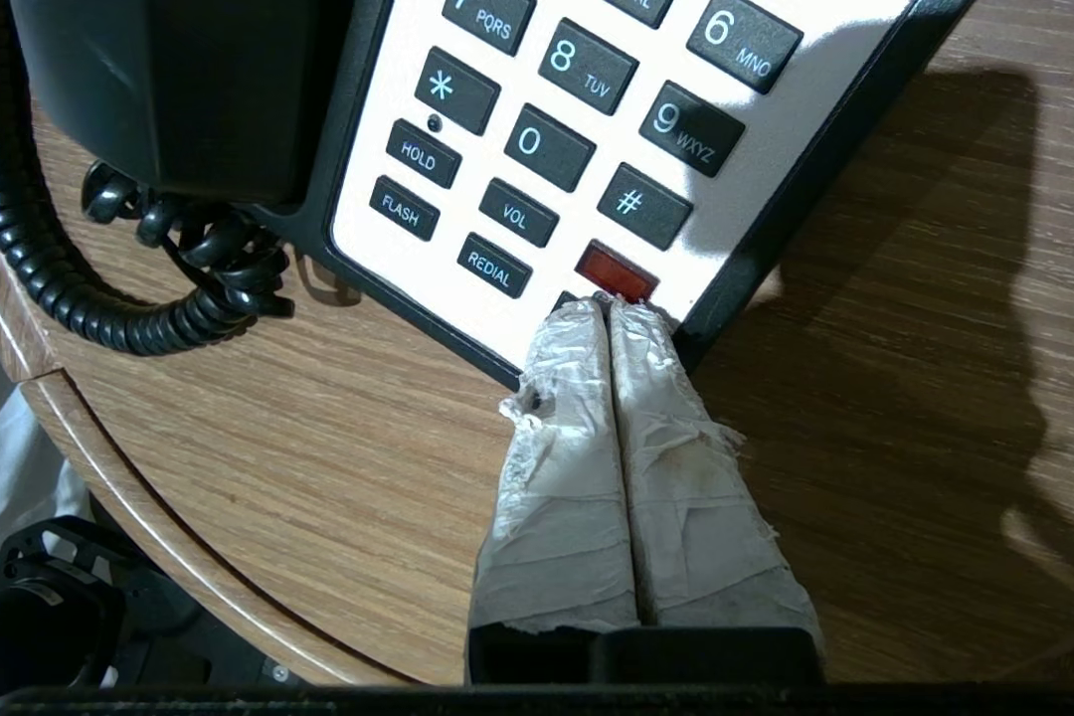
Q: When the keypad is pulled away from the black phone handset, which side of the keypad goes last, left or right? Return JSON.
A: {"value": "left"}
Q: Someone directly behind the camera, looking where it looks, wants to face the black phone handset. Should they turn left or right? Return JSON.
A: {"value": "left"}
Q: Towing the black phone handset and the keypad away from the lens together, is the black phone handset the trailing one? Return JSON.
A: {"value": "no"}
Q: Is `depth(the black phone handset) - depth(the keypad)` negative or positive? Return JSON.
A: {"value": "positive"}
